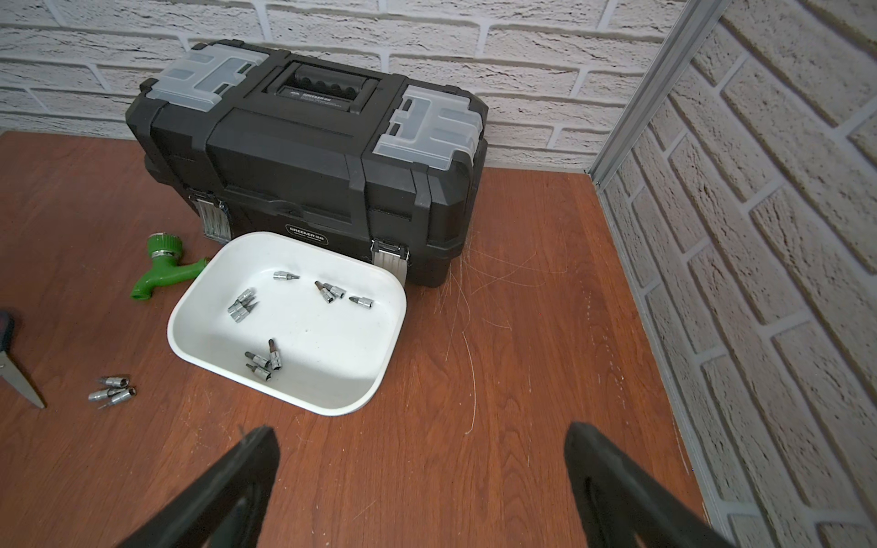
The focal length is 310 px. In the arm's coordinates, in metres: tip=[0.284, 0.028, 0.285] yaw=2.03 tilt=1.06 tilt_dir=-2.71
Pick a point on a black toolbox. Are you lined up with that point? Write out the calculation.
Black toolbox: pixel (333, 155)
Spot straight below the gripper: (409, 477)
Offset right in the picture ≈ -0.090 m
Offset up in the picture ≈ 0.253 m
Picture right, in the arm's axes = (cos(yaw), sin(yaw)) = (cos(2.03), sin(2.03)) = (-0.443, 0.896)
Picture up, in the arm's axes = (-sin(yaw), cos(yaw)) = (-0.896, -0.443)
Move = offset right · picture right + offset up · picture up = -0.090 · (-0.443, 0.896) + 0.253 · (-0.896, -0.443) = (-0.187, -0.193) m
Target = tip + move = (0.284, 0.028) + (-0.187, -0.193) = (0.097, -0.165) m
Distance to move = √((-0.187)² + (-0.193)²) = 0.269 m
Lined up (within 0.02 m)? 0.269 ≥ 0.02, so no
